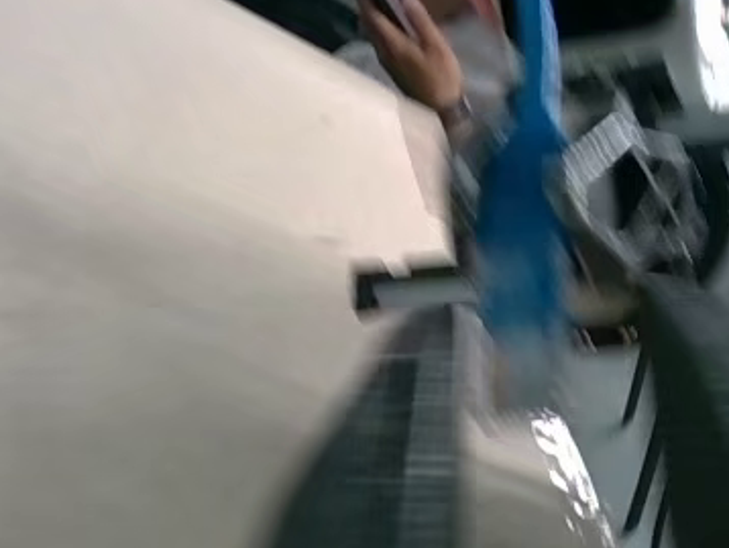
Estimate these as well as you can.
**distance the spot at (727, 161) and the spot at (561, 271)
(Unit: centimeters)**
About 8.5 cm.

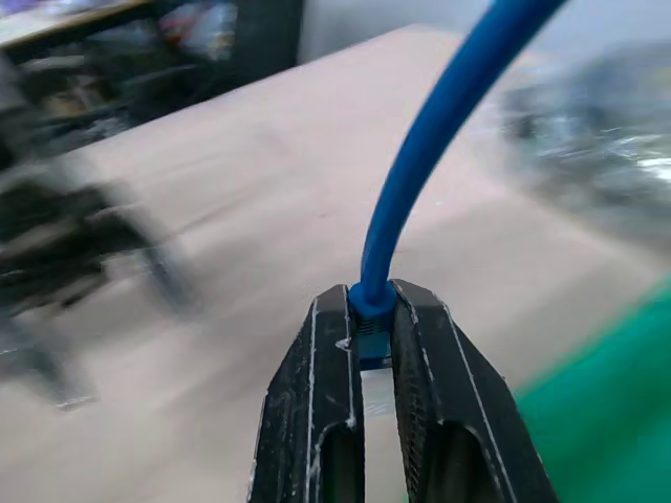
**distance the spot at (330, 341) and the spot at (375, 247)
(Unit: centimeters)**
About 1.9 cm.

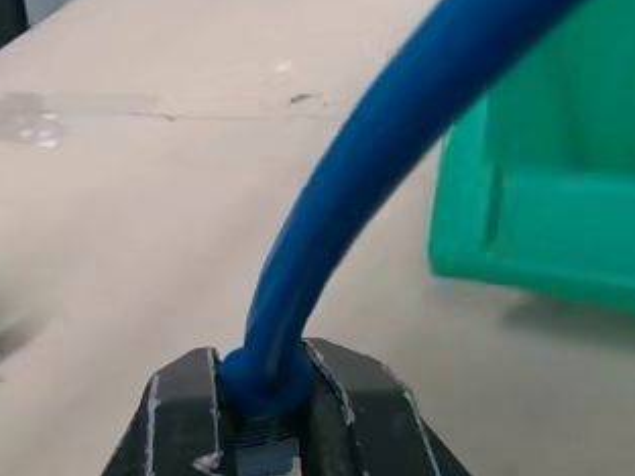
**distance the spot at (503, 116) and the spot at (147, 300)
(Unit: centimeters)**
About 15.0 cm.

